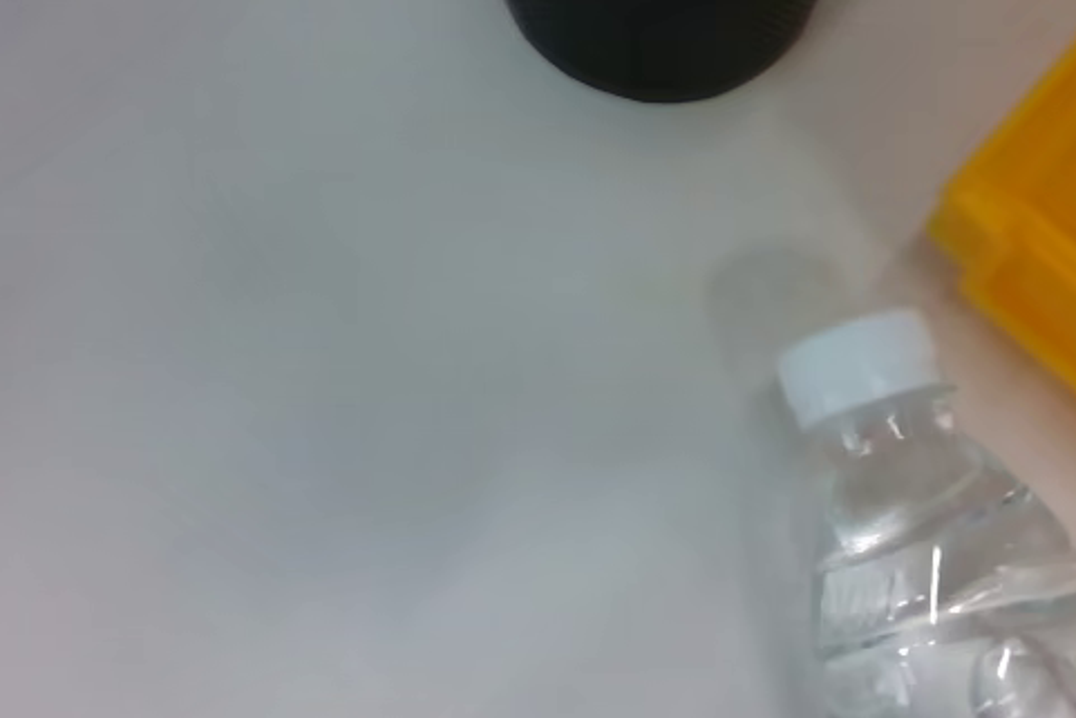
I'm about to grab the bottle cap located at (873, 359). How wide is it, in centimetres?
1.6 cm
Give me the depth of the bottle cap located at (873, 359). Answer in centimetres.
27.0 cm
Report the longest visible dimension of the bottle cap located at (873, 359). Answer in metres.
0.032 m
